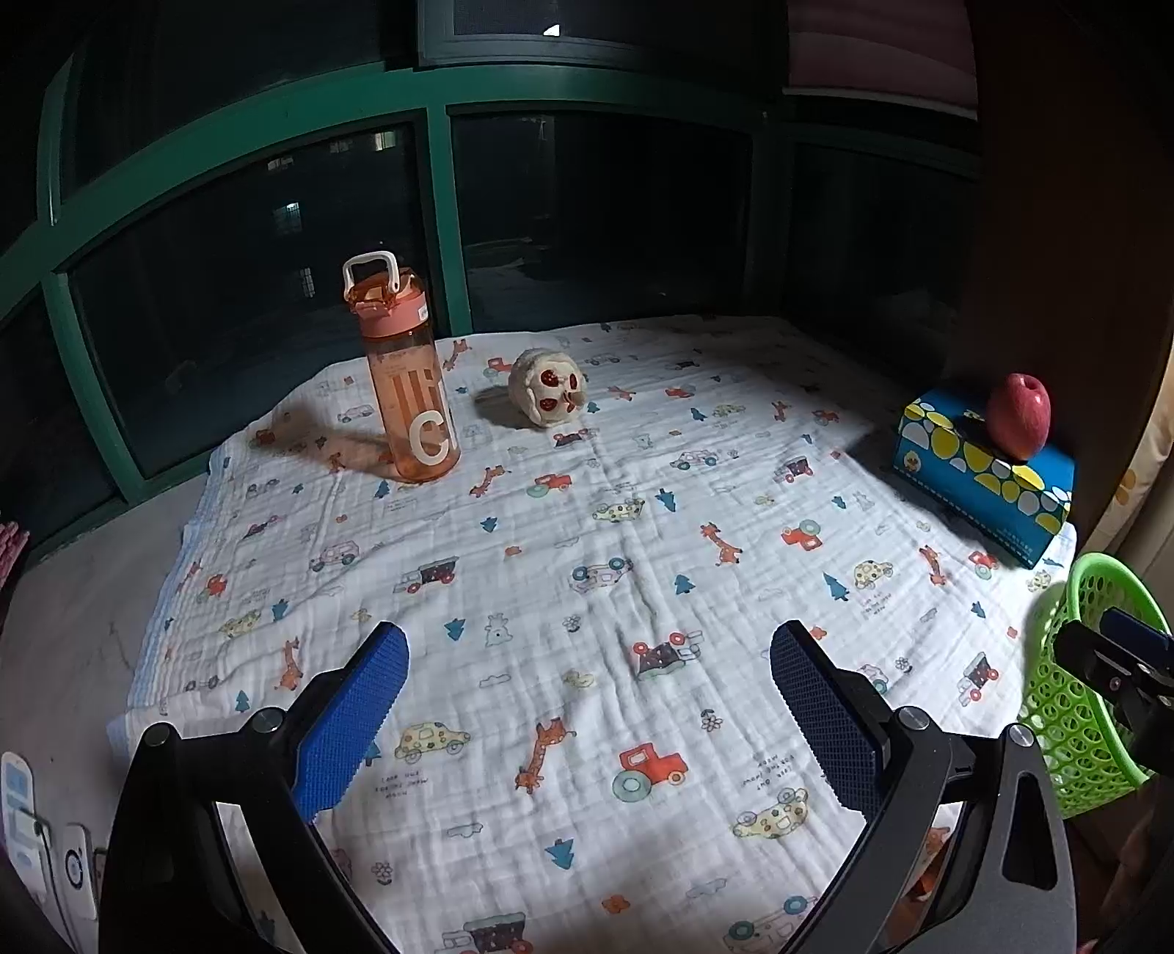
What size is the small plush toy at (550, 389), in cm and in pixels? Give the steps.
True size ≈ 9.3 cm
Opposite edges: (519, 355), (572, 414)
Size in the image = √((572 − 519)² + (414 − 355)²) = 79 px
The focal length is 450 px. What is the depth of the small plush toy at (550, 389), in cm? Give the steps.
Distance from the camera = focal length × true size ÷ size in the image = 450 × 9.3 ÷ 79 = 53.0 cm
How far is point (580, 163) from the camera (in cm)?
54.6
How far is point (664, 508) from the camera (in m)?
0.408
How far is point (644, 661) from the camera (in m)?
0.289
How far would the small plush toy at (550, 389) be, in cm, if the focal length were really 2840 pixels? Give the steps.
Distance from the camera = focal length × true size ÷ size in the image = 2840 × 9.3 ÷ 79 = 334.3 cm
